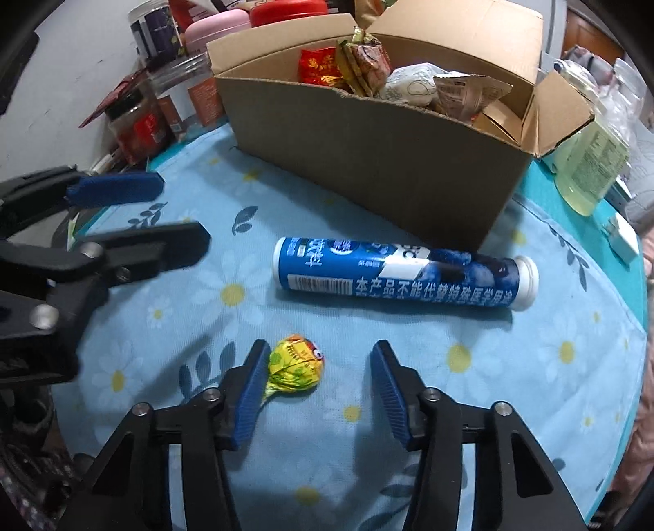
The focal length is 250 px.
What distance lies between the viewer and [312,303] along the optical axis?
14.0cm

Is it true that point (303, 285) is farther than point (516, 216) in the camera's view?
No

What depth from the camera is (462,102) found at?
0.146 metres

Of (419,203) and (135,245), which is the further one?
(419,203)

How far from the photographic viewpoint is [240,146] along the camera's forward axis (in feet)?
0.705

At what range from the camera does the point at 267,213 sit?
0.571 ft

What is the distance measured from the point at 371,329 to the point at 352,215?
0.259 feet

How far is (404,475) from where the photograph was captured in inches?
3.60

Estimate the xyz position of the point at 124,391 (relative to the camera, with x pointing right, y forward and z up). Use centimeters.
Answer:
(-13.4, 11.9, -7.7)

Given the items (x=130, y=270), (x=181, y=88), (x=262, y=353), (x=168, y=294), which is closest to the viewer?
(x=130, y=270)

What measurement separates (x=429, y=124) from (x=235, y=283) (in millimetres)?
136

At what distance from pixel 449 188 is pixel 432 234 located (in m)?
0.039

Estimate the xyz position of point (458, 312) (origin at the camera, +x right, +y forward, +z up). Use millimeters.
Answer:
(78, 127, -19)

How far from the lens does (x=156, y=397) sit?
4.62 inches

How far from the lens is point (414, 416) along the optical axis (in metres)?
0.068

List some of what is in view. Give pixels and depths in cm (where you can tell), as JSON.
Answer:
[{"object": "yellow wrapped lollipop", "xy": [296, 366], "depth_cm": 10.6}, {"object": "blue tube", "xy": [403, 274], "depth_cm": 11.4}, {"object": "pale green bottle", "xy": [593, 163]}, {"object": "open cardboard box", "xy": [368, 135], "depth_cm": 11.0}]

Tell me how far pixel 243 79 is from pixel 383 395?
0.671 ft

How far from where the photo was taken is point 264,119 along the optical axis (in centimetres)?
15.4
